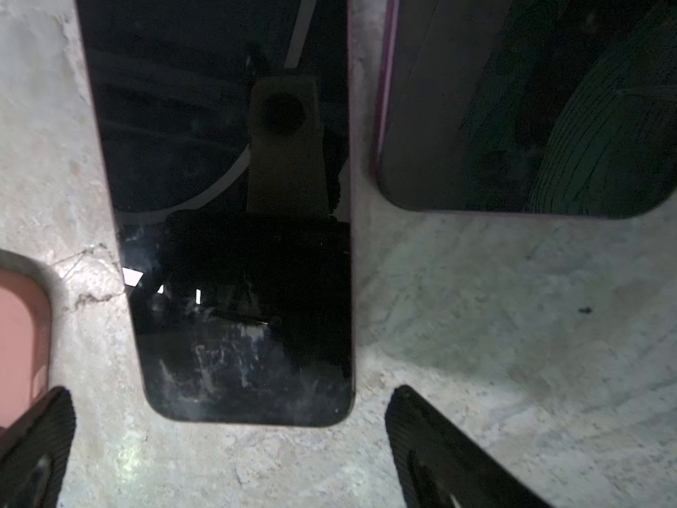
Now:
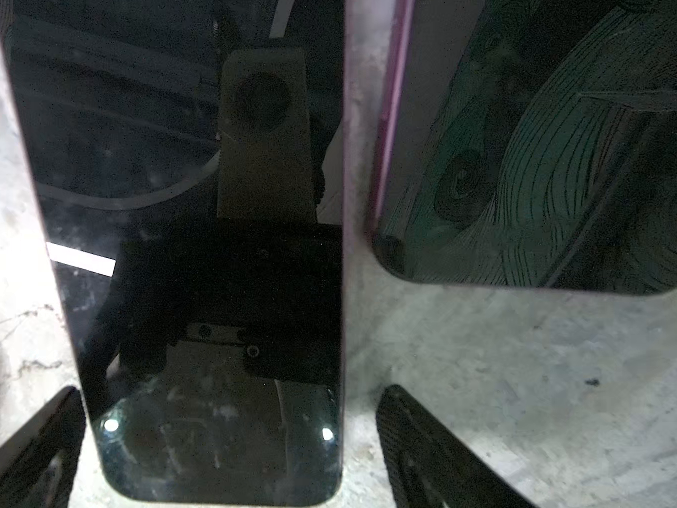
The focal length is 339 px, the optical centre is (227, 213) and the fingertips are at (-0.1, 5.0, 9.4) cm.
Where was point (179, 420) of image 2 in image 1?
[211, 341]
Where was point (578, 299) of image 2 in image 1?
[565, 229]
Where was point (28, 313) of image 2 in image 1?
[86, 251]
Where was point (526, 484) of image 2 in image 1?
[529, 413]
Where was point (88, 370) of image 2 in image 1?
[136, 295]
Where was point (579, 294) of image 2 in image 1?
[564, 222]
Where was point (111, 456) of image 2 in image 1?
[152, 376]
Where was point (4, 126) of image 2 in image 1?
[74, 92]
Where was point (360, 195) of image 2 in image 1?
[365, 140]
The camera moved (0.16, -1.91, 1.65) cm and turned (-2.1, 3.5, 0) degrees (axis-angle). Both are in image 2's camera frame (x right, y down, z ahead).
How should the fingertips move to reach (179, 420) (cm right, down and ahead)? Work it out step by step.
In image 1: (211, 341)
Lens distortion: small
Without the rotation = (211, 341) rotated by (2.1, -3.5, 0) degrees = (191, 328)
Shift in y = 328 - 420 = -92 px
Pixels from centre = 328 - 213 = 115 px
Depth = (focal length * move down - pixels from centre * move ahead) / shift = (339 * (-1.91) - 115 * 1.65) / (-92) = (-647.49 - 189.75) / (-92) = -837.24 / (-92) = 9.1 cm
Right of the camera ~ -1.3 cm
Down from the camera ~ 5.2 cm
Offset = (right, down, depth) - fingertips = (-1.3, 5.2, 9.1) - (-0.1, 5.0, 9.4) = (-1.2, 0.2, -0.3) cm
Would closing now pinch that exact spot? yes
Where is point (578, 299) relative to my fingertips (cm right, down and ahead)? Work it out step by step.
In image 1: (565, 229)
Lens distortion: small
Without the rotation = (565, 229) rotated by (2.1, -3.5, 0) degrees = (526, 216)
Shift in y = 216 - 299 = -83 px
Pixels from centre = 216 - 213 = 3 px
Depth = (focal length * move down - pixels from centre * move ahead) / shift = (339 * (-1.91) - 3 * 1.65) / (-83) = (-647.49 - 4.95) / (-83) = -652.44 / (-83) = 7.9 cm
Right of the camera = (x - centre x) * depth / focal length = (578 - 227) * 7.9 / 339 = 8.2 cm
Down from the camera = (y - centre y) * depth / focal length = (299 - 213) * 7.9 / 339 = 2.0 cm
Offset = (right, down, depth) - fingertips = (8.2, 2.0, 7.9) - (-0.1, 5.0, 9.4) = (8.3, -3.0, -1.5) cm
Would closing now pinch that exact spot? no
